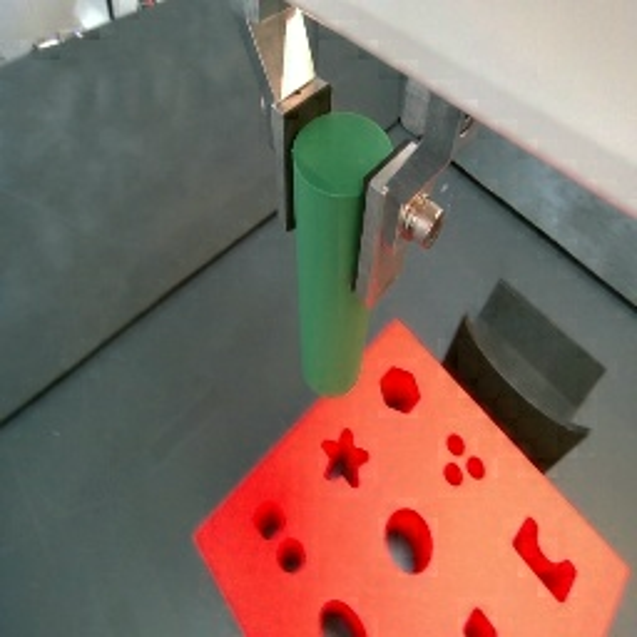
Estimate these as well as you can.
Give the 3D distance separating point <192, 120> and point <521, 573>. Answer in a sentence.
Answer:
The direct distance between point <192, 120> and point <521, 573> works out to 17.4 inches.
What's the range from the camera to point <523, 578>? Tell me briefly.
Answer:
Along the camera's viewing axis, point <523, 578> is 10.9 inches out.
What depth would a depth sensor at the camera report for point <521, 573>? Answer in a sentence.
Answer:
As far as I can tell, point <521, 573> is 10.9 inches from the camera.
